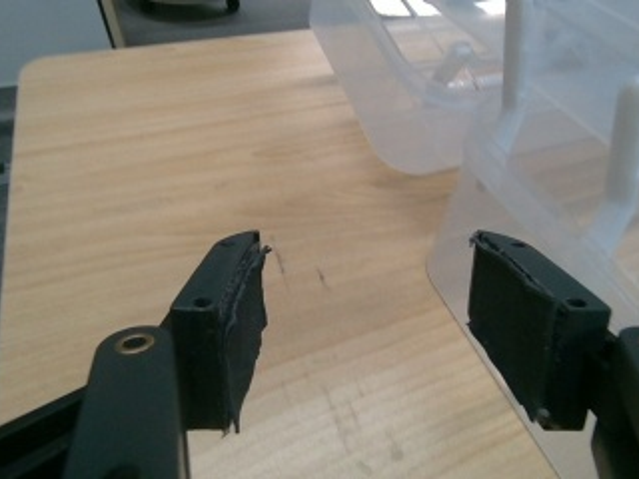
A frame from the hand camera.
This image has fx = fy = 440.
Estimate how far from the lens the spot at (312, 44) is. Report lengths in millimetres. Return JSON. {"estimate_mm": 434}
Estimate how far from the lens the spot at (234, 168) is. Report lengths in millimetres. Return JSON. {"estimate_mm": 309}
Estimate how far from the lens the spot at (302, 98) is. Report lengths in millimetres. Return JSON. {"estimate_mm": 371}
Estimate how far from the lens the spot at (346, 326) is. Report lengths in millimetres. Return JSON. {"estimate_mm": 236}
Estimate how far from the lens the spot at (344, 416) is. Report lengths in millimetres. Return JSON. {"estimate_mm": 206}
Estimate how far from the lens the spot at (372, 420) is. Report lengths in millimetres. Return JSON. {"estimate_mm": 205}
